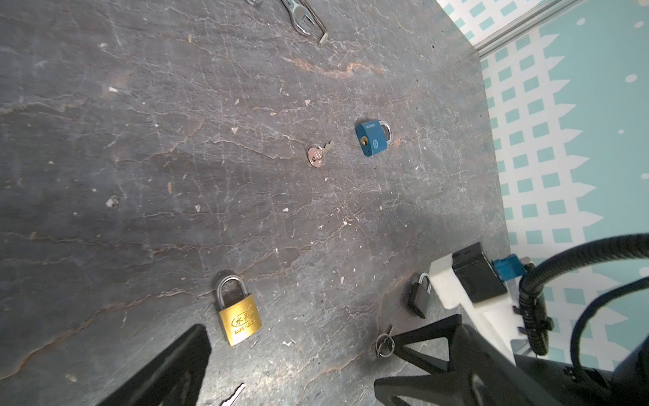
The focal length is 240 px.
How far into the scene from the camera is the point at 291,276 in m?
0.214

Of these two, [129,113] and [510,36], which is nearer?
[129,113]

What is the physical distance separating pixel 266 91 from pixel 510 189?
2.211 ft

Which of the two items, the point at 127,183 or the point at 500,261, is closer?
the point at 127,183

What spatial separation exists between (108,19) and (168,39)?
3.4 centimetres

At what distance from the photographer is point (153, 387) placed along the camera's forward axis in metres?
0.068

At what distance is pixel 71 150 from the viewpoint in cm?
14.3

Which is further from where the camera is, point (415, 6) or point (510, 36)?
point (510, 36)

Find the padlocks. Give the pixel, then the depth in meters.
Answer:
[238, 317], 0.173 meters

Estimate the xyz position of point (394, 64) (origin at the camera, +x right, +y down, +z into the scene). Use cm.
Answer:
(11.2, -20.5, 38.2)

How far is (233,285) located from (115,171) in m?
0.103

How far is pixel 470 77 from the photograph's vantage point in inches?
23.51

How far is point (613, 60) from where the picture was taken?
50.1cm

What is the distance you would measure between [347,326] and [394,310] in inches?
3.01

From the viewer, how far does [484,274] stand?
0.174m

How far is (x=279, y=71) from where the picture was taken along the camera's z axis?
0.242m

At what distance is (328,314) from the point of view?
0.758 feet

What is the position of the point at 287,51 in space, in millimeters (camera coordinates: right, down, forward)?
(-38, -147, 252)
